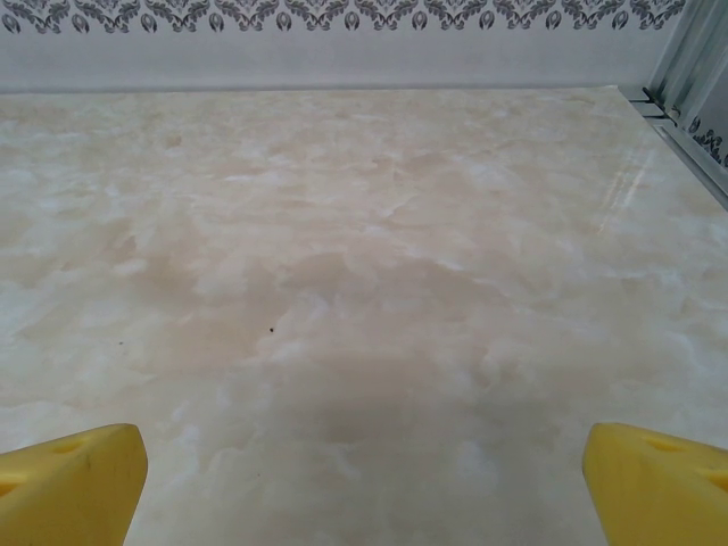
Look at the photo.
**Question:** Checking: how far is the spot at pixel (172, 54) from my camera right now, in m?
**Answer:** About 0.406 m

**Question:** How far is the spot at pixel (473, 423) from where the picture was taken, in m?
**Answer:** About 0.185 m

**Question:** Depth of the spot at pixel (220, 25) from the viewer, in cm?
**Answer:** About 39.3 cm

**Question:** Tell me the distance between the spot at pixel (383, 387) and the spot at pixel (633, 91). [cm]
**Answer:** About 40.8 cm

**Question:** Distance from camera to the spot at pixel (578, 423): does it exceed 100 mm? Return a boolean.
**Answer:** True

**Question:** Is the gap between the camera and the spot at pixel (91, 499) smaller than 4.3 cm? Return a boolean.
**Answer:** False

